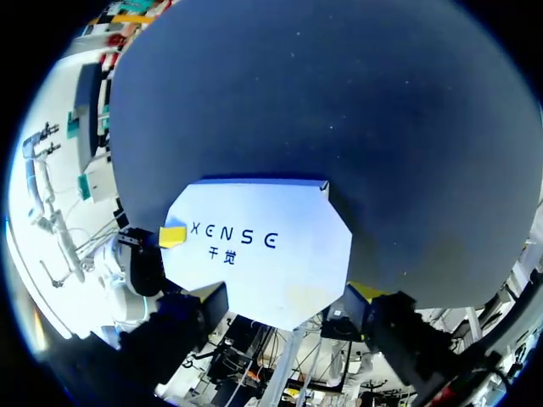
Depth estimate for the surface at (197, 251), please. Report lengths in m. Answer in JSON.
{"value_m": 0.204}
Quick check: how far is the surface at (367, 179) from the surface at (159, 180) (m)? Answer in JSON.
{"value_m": 0.393}
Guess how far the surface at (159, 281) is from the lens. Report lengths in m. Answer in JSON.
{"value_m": 0.245}
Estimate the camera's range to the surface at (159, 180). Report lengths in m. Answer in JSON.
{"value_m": 0.315}
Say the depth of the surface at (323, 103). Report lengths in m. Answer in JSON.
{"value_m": 0.167}
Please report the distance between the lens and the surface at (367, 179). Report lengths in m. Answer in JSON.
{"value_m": 0.189}
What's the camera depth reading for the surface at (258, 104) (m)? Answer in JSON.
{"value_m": 0.191}
